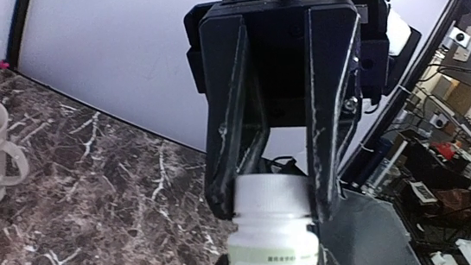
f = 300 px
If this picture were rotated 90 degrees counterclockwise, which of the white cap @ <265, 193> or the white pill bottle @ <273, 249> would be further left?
The white cap.
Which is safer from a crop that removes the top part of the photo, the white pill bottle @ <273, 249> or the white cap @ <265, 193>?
The white pill bottle.
